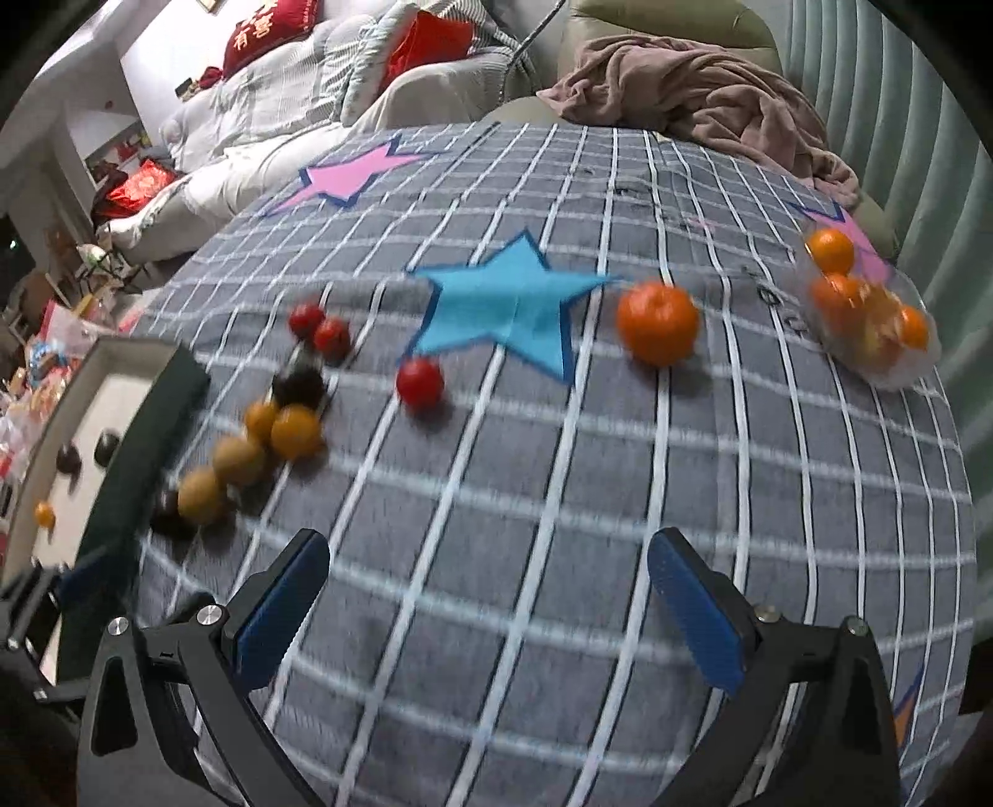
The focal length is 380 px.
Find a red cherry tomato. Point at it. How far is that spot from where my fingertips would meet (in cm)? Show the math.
Where the fingertips would meet: at (490, 529), depth ≈ 12.9 cm
Red cherry tomato: at (419, 379), depth ≈ 15.6 cm
Ahead = object depth − fingertip depth = 15.6 − 12.9 = 2.7 cm
Right of the fingertips ≈ -2.9 cm
Down from the fingertips ≈ -5.5 cm
Straight-line distance = √(ahead² + right² + down²) = √(2.7² + (-2.9)² + (-5.5)²) = 6.8 cm
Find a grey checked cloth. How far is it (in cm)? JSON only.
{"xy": [488, 648], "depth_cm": 11.4}
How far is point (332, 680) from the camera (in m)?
0.110
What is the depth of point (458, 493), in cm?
14.5
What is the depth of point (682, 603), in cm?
8.3
